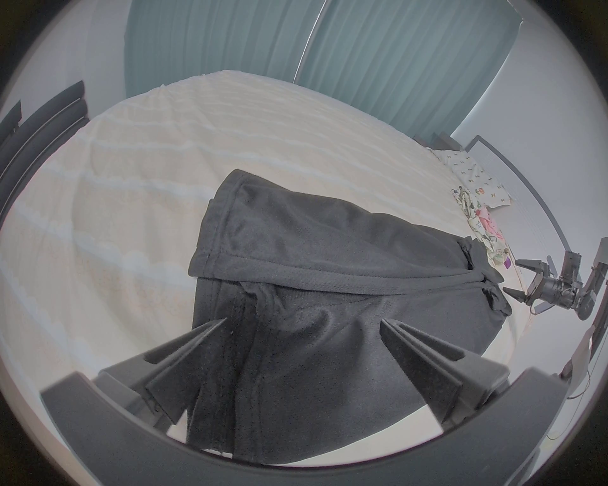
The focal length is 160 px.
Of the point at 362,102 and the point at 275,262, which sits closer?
the point at 275,262

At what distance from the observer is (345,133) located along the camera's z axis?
37.1cm

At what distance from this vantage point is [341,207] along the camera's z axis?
16.9 centimetres

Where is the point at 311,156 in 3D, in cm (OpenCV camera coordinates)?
(1.2, -13.1, 23.1)

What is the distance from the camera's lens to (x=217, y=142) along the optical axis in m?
0.185

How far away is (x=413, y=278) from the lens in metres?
0.152

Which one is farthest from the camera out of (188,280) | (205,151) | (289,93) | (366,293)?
(289,93)

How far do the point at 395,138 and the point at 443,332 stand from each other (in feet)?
2.922

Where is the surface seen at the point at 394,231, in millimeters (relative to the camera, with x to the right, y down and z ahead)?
(109, -14, 181)

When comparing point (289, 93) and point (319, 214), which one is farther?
point (289, 93)

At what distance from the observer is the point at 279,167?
18.9cm

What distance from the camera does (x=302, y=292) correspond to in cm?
11.2

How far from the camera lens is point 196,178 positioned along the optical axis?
0.140 meters

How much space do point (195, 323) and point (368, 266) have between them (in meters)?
0.138

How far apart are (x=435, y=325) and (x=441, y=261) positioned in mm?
103

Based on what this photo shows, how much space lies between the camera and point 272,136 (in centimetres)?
23.4

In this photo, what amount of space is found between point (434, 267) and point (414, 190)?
0.750 feet

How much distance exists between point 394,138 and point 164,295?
952mm

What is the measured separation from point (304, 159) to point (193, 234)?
0.585ft

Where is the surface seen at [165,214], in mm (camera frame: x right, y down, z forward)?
(-114, -23, 110)

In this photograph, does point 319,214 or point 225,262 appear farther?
point 319,214

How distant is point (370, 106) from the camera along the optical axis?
111.0cm

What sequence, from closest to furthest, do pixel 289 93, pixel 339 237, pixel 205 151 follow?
1. pixel 339 237
2. pixel 205 151
3. pixel 289 93
